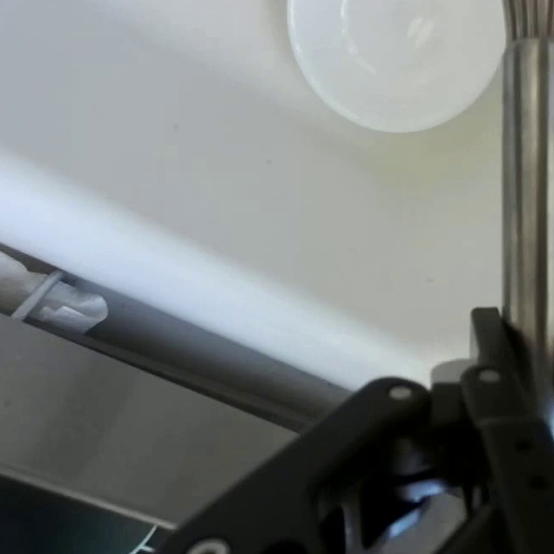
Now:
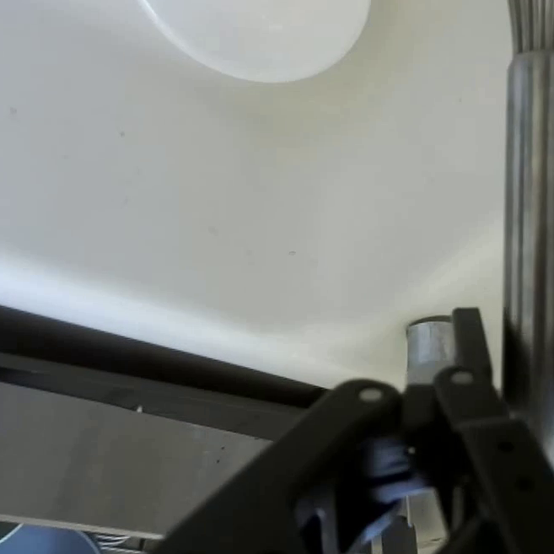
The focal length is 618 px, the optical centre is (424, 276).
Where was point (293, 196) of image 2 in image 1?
[423, 232]
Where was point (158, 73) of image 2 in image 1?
[296, 126]
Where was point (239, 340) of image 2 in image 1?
[384, 356]
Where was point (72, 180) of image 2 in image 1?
[224, 187]
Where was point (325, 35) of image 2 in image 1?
[456, 80]
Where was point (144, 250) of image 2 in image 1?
[291, 254]
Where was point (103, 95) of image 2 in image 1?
[249, 135]
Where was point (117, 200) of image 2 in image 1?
[264, 211]
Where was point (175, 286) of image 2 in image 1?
[323, 289]
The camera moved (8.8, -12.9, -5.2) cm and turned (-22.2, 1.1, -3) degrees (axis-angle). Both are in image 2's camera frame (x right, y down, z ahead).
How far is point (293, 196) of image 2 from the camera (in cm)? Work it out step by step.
In image 1: (423, 232)
Lens distortion: small
Without the rotation = (423, 232) rotated by (22.2, -1.1, 3) degrees = (420, -29)
Disparity in y = -29 - 196 = -225 px
Pixels from centre = -29 - 276 = -305 px
Depth = (focal length * move down - pixels from centre * move ahead) / disparity = (618 * (-12.9) - (-305) * (-5.2)) / (-225) = (-7972.2 - 1586) / (-225) = -9558.2 / (-225) = 42.5 cm
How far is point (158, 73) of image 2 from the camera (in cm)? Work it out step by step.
In image 1: (296, 126)
Lens distortion: small
Without the rotation = (296, 126) rotated by (22.2, -1.1, 3) degrees = (273, -181)
Disparity in y = -181 - 73 = -254 px
Pixels from centre = -181 - 276 = -457 px
Depth = (focal length * move down - pixels from centre * move ahead) / disparity = (618 * (-12.9) - (-457) * (-5.2)) / (-254) = (-7972.2 - 2376.4) / (-254) = -10348.6 / (-254) = 40.7 cm
